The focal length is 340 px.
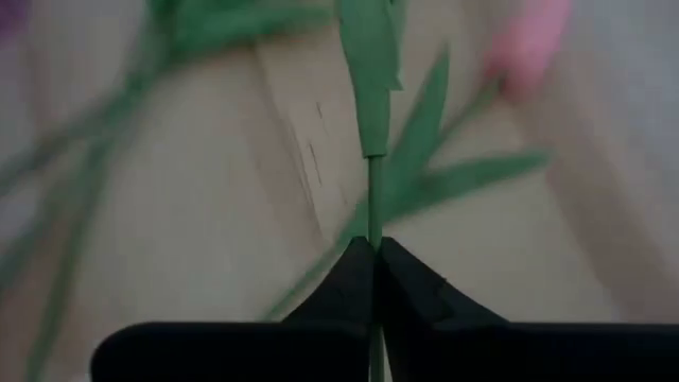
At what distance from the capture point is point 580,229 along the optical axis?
15.7cm

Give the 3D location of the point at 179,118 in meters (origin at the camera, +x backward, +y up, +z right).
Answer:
(-0.188, 0.041, -0.089)

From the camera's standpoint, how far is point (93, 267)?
6.74 inches

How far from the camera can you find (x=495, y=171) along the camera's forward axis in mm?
166

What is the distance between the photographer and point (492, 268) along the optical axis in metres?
0.156

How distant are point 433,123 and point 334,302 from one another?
13.3cm

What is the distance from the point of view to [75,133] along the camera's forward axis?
0.191 m

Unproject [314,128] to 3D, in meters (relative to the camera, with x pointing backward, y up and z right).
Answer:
(-0.180, 0.033, -0.015)

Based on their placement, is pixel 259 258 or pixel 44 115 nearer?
pixel 259 258

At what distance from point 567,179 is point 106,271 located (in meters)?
0.229

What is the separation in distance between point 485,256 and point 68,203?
214mm

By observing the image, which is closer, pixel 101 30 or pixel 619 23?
pixel 619 23

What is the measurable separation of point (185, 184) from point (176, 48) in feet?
0.262

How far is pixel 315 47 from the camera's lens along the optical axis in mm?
192

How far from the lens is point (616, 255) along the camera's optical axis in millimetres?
153

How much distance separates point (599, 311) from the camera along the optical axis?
14.8cm
